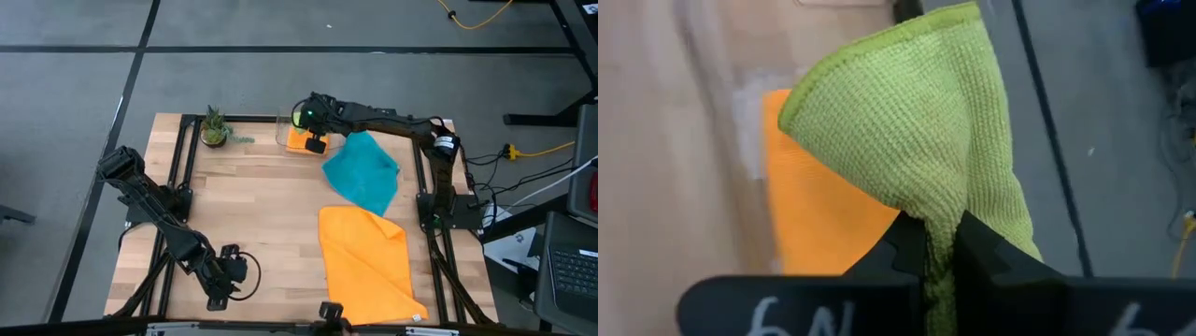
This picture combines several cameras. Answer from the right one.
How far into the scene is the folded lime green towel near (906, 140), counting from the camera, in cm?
around 9.0 centimetres
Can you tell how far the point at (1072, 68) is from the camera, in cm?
around 177.9 centimetres
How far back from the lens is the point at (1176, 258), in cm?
around 202.0 centimetres
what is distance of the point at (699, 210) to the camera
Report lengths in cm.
around 19.6 centimetres
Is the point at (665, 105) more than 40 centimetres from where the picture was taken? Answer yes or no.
no
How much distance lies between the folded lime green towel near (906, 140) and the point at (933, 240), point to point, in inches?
around 1.2 inches
